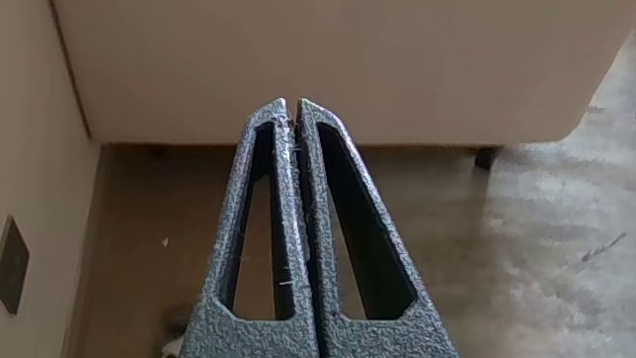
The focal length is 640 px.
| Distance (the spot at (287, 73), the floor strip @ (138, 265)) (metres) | 0.43 |
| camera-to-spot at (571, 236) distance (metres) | 1.25 |
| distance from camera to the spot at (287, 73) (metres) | 0.99 |
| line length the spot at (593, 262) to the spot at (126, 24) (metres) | 0.90 |
